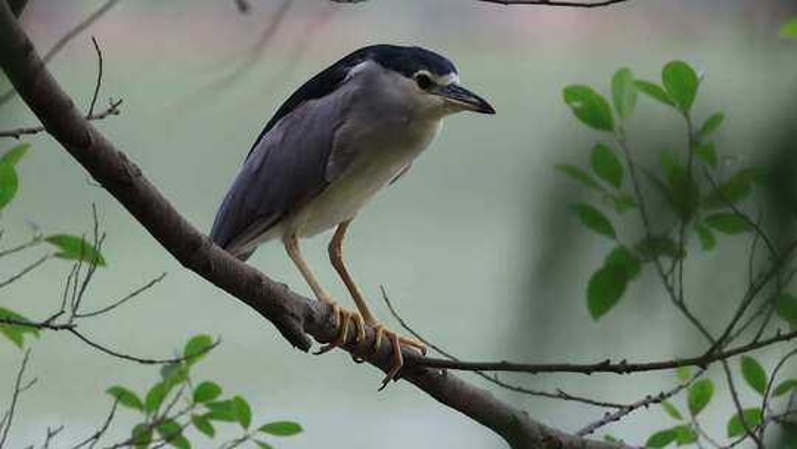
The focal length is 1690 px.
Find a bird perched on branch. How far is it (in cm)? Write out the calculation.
Position in the image: (341, 163)
Edge pixels: (247, 257), (412, 48)
Size in the image = sqrt((412 - 247)^2 + (257 - 48)^2) = 266 px
Physical size ≈ 32.0 cm
Distance from the camera = focal length * physical size / size in the image = 1690 * 32.0 / 266 = 203.3 cm
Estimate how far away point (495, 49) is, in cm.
92.7
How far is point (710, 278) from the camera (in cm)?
89.6
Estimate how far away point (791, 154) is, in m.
0.882
